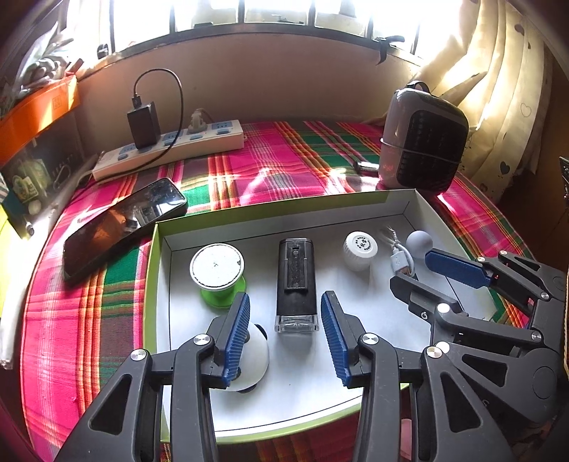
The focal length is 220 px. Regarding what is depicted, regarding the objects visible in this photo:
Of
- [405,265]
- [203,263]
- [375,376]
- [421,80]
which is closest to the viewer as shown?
[375,376]

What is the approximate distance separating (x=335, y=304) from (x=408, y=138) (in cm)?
19.8

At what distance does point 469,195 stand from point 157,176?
500 mm

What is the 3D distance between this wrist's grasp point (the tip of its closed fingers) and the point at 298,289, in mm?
11

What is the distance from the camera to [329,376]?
0.381 ft

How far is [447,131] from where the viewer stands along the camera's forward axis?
0.574 feet

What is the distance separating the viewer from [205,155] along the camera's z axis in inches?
11.37

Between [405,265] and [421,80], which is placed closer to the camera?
[405,265]

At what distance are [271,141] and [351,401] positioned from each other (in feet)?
1.13

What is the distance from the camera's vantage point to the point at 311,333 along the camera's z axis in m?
0.13

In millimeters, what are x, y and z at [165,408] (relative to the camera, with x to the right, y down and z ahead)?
(-74, 103, 91)

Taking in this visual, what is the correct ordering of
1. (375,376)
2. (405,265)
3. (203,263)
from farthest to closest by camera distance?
(405,265), (203,263), (375,376)

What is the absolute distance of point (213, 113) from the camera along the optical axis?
378 millimetres

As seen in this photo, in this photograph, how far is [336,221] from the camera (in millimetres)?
195

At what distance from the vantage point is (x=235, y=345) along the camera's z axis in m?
0.09

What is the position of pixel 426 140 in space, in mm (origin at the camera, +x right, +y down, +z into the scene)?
(157, -112, 187)

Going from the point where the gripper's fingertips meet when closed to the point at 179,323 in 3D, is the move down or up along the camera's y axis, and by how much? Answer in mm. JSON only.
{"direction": "down", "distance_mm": 22}

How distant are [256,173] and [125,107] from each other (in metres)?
0.36

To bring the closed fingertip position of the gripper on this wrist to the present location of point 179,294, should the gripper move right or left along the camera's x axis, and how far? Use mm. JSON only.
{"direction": "left", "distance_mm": 77}

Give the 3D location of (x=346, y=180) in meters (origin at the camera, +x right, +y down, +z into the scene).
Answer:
(0.074, -0.074, 0.251)

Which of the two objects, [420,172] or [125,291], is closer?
[125,291]

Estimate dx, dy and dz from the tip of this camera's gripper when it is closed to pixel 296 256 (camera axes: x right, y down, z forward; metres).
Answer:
(0.008, -0.025, 0.018)

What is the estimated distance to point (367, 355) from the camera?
0.231 feet

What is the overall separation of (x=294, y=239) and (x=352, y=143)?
0.919ft

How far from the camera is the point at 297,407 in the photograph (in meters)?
0.10

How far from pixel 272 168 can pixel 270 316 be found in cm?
18.4

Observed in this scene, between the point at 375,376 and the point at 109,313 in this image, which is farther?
the point at 109,313
